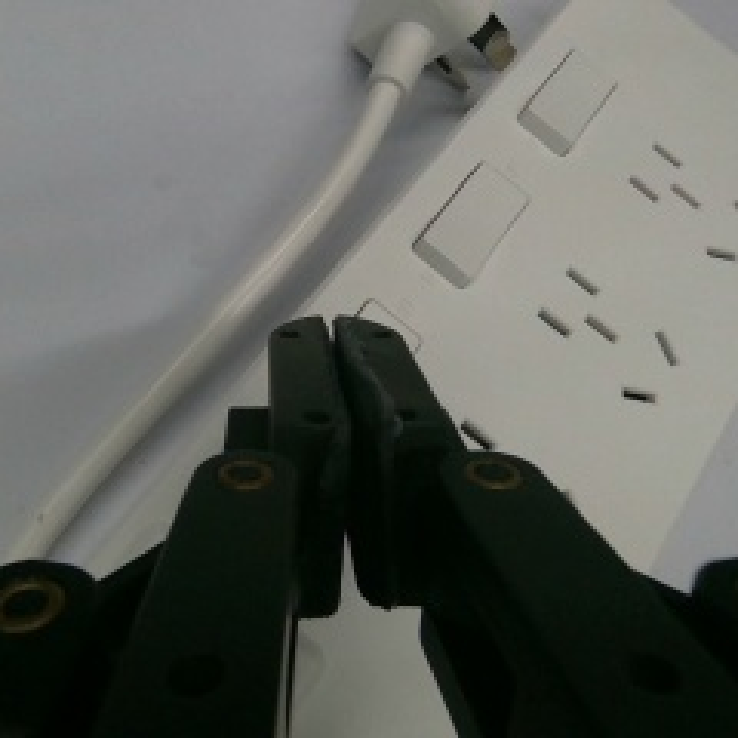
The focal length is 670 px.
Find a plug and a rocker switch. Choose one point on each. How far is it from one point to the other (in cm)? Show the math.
Plug: pixel (441, 38), depth ≈ 15.7 cm
Rocker switch: pixel (472, 226), depth ≈ 14.1 cm
Offset in the image plane ≈ 4.8 cm
Depth offset = 15.7 − 14.1 = 1.6 cm
Total distance = √(offset in the image plane² + depth offset²) = √(4.8² + 1.6²) = 5.1 cm
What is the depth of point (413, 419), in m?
0.08
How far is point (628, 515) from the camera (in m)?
0.13
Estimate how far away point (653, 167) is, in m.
0.16
